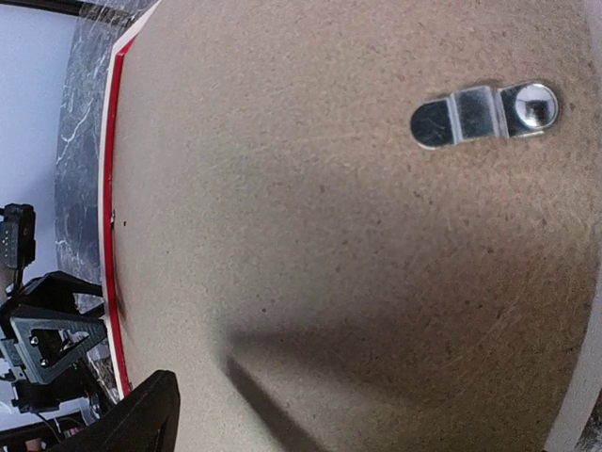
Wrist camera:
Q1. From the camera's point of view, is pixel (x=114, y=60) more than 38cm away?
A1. nope

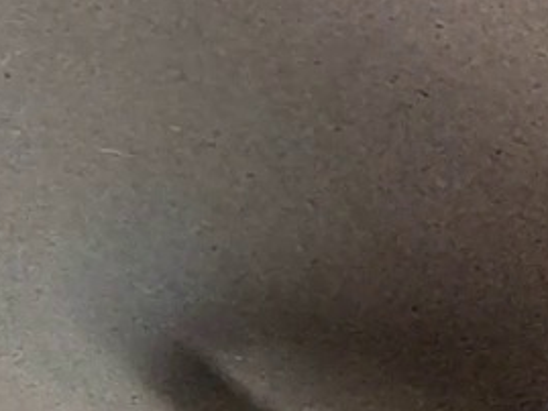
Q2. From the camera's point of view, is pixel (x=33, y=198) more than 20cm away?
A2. nope

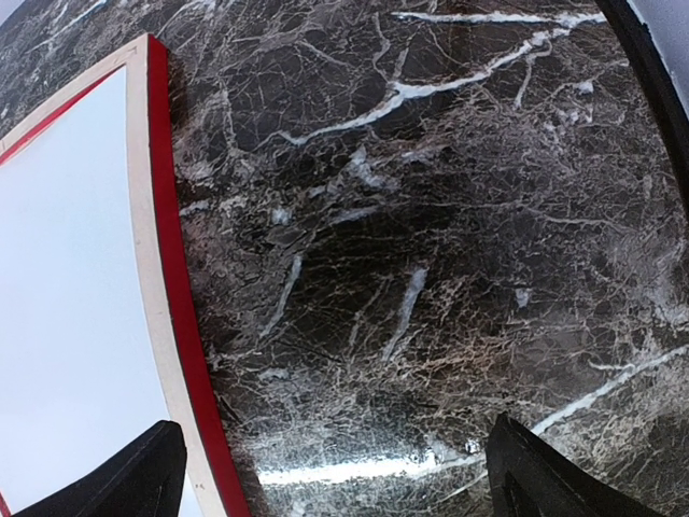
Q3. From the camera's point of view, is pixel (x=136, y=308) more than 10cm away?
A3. yep

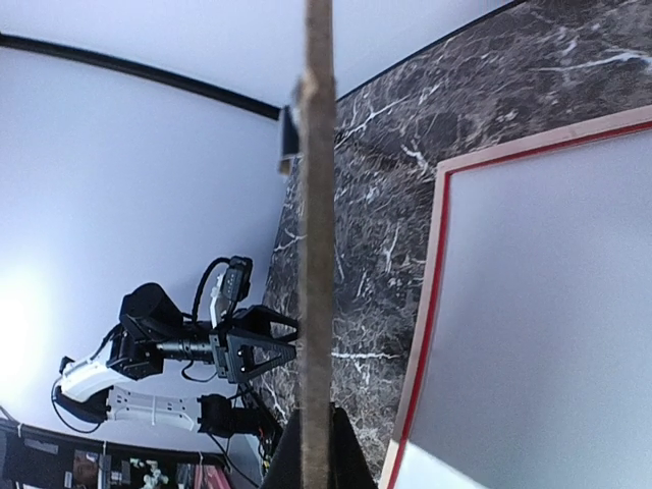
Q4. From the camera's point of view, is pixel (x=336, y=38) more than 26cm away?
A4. yep

